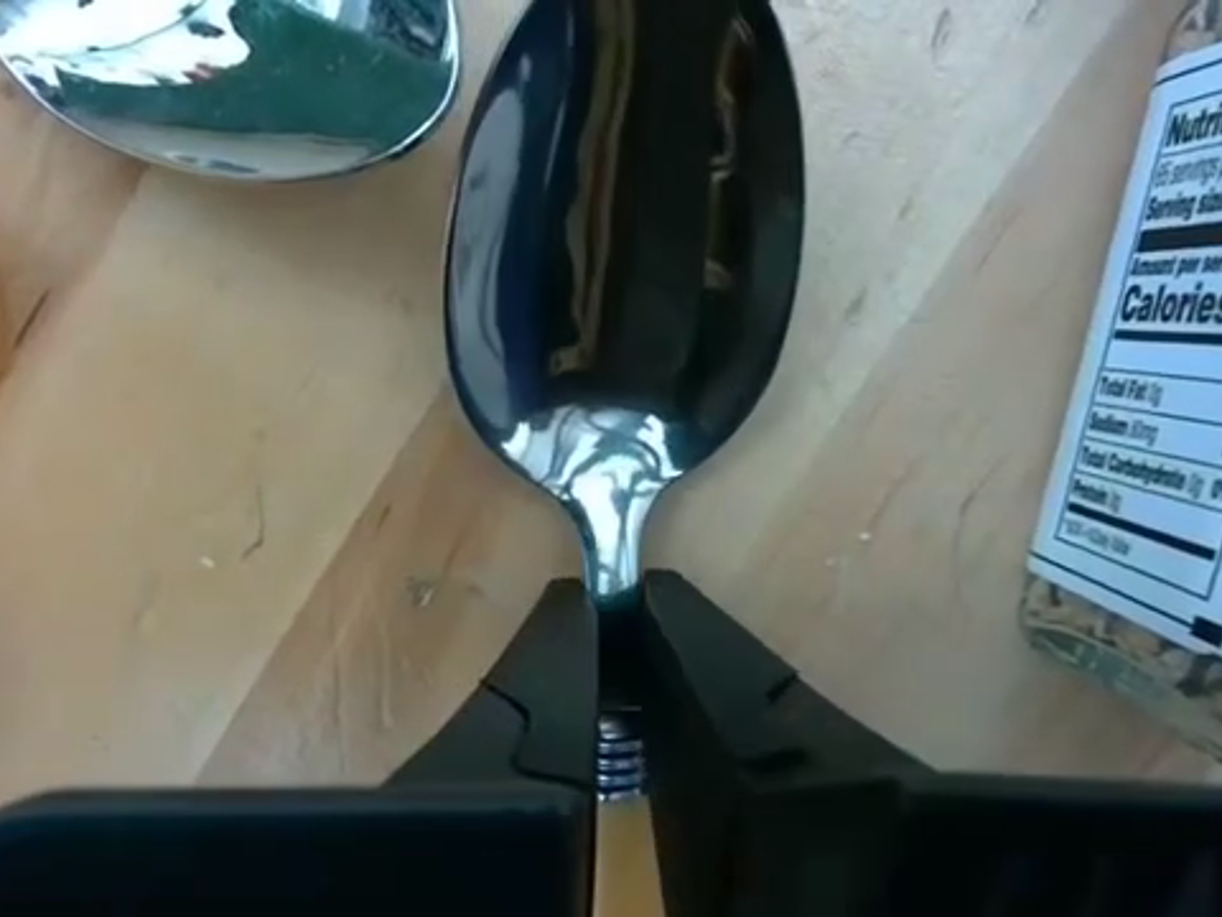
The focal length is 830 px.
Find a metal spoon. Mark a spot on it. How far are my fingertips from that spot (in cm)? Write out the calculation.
Where the fingertips would meet: pixel (602, 610), depth ~ 11.0 cm
Metal spoon: pixel (260, 90), depth ~ 8.9 cm
Ahead = object depth - fingertip depth = 8.9 - 11.0 = -2.1 cm
Right of the fingertips ~ -3.9 cm
Down from the fingertips ~ -6.0 cm
Straight-line distance = sqrt(ahead**2 + right**2 + down**2) = sqrt((-2.1)**2 + (-3.9)**2 + (-6.0)**2) = 7.5 cm
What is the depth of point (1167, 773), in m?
0.116
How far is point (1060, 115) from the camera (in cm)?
9.8
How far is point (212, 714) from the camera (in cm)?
10.8
